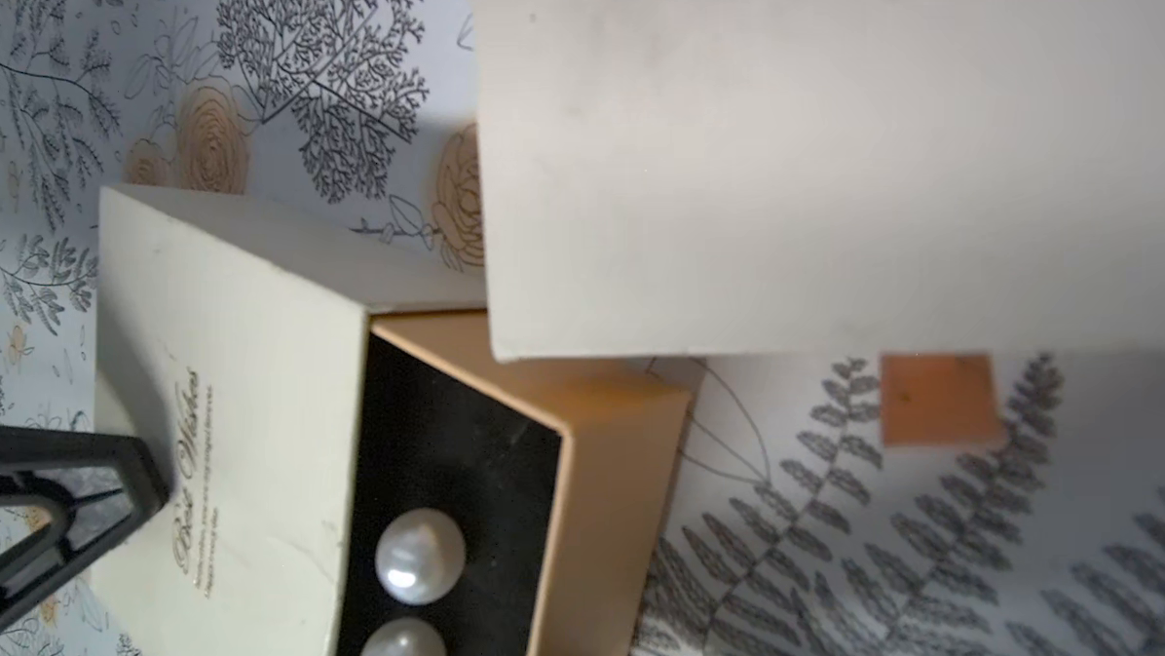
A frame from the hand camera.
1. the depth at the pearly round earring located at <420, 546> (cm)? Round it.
About 11 cm
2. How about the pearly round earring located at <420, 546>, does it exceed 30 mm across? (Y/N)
N
